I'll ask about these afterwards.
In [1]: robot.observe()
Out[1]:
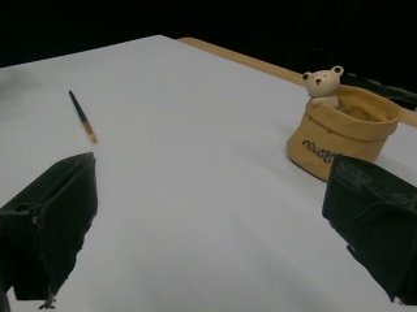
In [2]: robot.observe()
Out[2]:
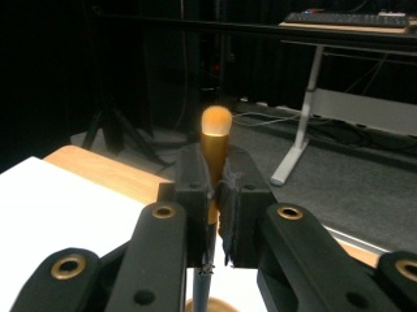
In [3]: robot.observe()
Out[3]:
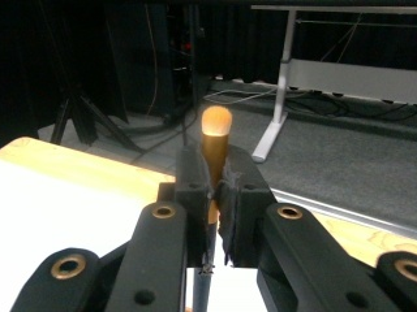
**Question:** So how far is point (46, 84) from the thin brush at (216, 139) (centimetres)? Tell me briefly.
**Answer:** Estimated: 152.6 cm.

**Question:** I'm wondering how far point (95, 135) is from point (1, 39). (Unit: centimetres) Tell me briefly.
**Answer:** ~65.7 cm

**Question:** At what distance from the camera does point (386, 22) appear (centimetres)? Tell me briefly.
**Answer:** It's roughly 150.8 cm from the lens.

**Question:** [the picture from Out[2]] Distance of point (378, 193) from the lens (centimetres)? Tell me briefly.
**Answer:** 147.2 cm from the camera.

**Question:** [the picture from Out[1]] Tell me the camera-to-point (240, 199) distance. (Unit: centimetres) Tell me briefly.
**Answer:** Maybe 27.3 cm.

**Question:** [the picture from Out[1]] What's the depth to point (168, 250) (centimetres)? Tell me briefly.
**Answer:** The camera is 22.4 cm from point (168, 250).

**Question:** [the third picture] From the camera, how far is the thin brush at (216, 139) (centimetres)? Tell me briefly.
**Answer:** 9.3 cm.

